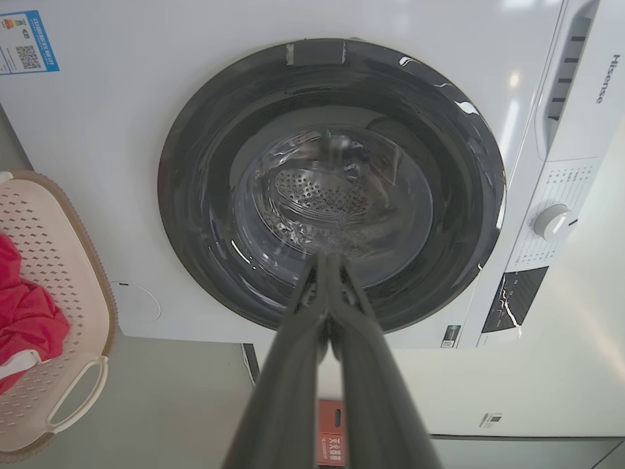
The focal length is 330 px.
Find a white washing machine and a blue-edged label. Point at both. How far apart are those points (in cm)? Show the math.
White washing machine: at (270, 119), depth: about 43.0 cm
Blue-edged label: at (9, 37), depth: about 39.4 cm
Offset in the image plane: about 33.6 cm
Depth offset = 43.0 - 39.4 = 3.6 cm
Straight-line distance = sqrt(offset in the image plane^2 + depth offset^2) = sqrt(33.6^2 + 3.6^2) = 33.8 cm
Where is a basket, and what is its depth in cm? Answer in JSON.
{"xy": [7, 432], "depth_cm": 36.8}
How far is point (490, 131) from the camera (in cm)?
40.2
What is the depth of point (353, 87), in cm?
39.1
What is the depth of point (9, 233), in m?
0.436
